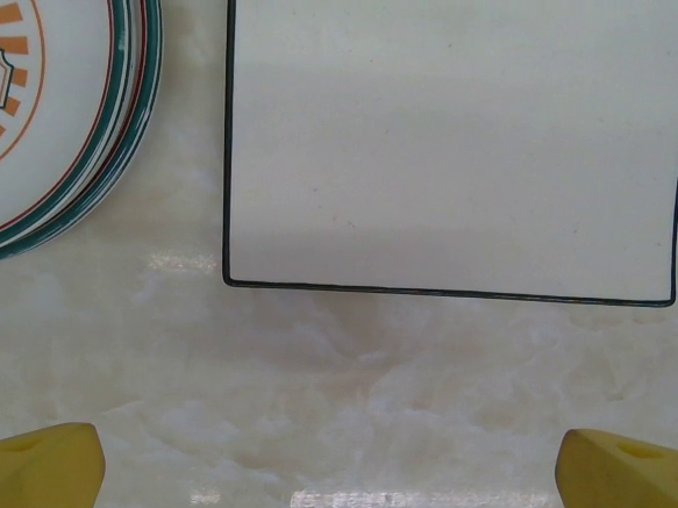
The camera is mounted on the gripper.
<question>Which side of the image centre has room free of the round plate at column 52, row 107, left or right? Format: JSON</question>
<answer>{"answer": "right"}</answer>
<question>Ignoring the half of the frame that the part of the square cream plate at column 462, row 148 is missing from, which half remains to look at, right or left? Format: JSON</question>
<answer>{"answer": "right"}</answer>
